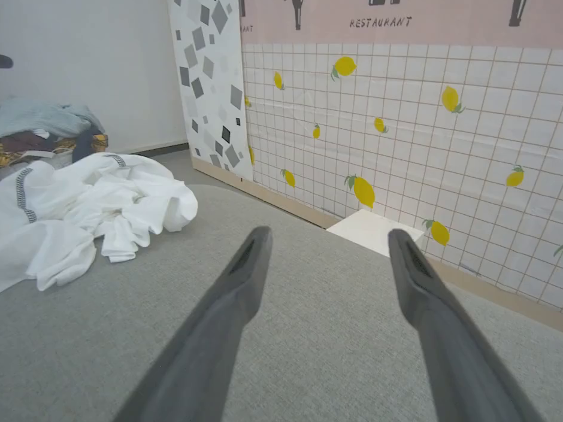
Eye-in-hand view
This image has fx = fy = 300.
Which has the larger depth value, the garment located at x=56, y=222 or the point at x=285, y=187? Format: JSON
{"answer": "point at x=285, y=187"}

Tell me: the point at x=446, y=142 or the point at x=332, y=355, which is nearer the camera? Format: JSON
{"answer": "point at x=332, y=355"}

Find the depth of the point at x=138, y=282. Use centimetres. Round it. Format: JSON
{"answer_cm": 32}

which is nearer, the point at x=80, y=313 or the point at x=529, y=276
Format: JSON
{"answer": "point at x=80, y=313"}

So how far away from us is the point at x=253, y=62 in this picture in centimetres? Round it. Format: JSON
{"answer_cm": 107}

